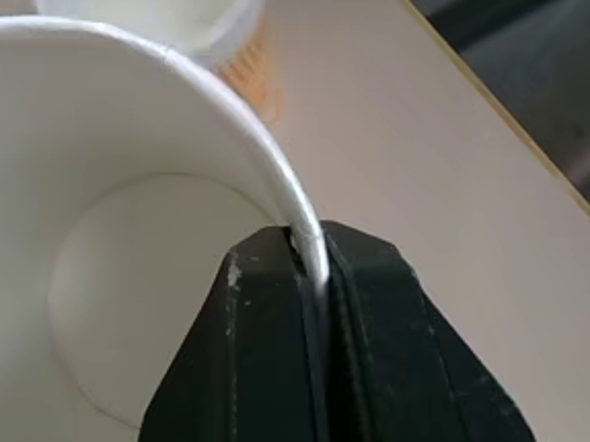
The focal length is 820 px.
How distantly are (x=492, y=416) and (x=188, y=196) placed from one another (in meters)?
0.09

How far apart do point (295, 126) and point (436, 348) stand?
23.7cm

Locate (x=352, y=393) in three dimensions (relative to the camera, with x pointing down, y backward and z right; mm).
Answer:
(14, -69, 5)

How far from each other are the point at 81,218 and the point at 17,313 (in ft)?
0.07

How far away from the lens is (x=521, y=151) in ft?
0.96

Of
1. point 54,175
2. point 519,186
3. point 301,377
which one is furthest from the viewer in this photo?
point 519,186

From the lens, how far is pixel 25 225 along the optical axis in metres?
0.14

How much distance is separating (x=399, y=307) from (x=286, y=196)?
0.02 metres

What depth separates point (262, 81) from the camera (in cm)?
28.2

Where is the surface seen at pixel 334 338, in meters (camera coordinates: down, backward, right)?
(0.011, -0.077, 0.004)

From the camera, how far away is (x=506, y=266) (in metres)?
0.28

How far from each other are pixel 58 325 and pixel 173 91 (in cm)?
7.8

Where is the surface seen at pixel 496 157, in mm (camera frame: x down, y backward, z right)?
(-22, -292, 70)

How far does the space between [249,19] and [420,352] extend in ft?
0.61

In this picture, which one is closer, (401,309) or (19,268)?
(401,309)

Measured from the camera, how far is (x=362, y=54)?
0.31 meters

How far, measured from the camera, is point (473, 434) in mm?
66

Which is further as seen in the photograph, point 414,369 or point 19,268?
point 19,268

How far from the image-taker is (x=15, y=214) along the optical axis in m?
0.14

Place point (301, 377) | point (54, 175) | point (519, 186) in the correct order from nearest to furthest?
point (301, 377), point (54, 175), point (519, 186)

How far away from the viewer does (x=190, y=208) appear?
148 millimetres

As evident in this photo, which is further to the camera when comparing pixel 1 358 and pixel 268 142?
pixel 1 358

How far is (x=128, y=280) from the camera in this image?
153 millimetres
